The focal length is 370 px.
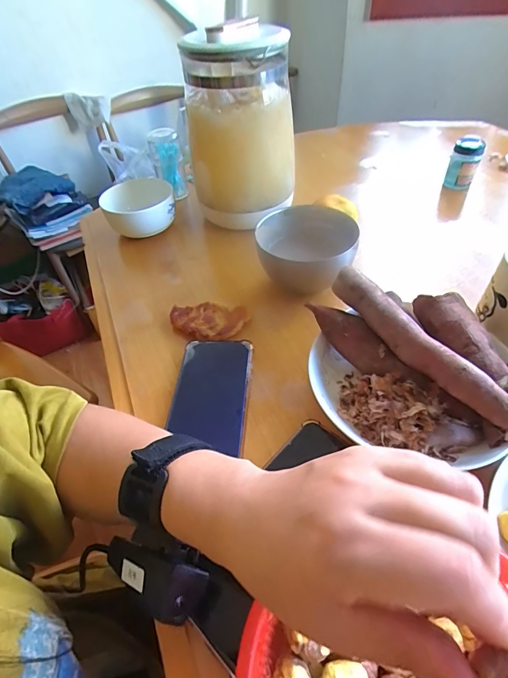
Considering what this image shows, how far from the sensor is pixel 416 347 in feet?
0.976

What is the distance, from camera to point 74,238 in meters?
1.237

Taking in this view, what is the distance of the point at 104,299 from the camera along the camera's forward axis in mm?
499

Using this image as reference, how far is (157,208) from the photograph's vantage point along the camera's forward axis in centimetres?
52.0

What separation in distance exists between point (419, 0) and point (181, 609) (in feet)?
5.344

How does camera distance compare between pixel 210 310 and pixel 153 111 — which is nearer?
pixel 210 310

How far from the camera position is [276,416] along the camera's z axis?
0.343 metres

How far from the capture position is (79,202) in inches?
50.26

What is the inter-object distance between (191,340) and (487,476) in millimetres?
289

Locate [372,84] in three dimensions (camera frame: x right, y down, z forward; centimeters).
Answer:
(44.5, -95.5, 139.9)

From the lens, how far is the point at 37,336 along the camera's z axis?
1417mm

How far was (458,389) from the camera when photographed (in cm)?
27.4

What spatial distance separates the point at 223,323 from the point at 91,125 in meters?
1.304

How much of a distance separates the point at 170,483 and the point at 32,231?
1.244 metres

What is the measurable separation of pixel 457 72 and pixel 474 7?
0.164m

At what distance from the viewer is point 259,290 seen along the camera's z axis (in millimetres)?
464

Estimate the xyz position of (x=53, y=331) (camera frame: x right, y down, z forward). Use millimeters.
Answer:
(-773, -29, 1437)

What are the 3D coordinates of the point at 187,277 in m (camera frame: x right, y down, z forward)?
(-0.087, -0.080, 0.487)

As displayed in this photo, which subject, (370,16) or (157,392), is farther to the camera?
(370,16)

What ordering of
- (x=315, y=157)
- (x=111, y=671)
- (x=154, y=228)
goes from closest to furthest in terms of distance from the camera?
(x=111, y=671)
(x=154, y=228)
(x=315, y=157)

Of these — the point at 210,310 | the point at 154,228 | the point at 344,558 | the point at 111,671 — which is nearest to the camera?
the point at 344,558

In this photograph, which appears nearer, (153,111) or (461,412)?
(461,412)

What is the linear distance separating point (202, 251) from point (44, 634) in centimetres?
44.0
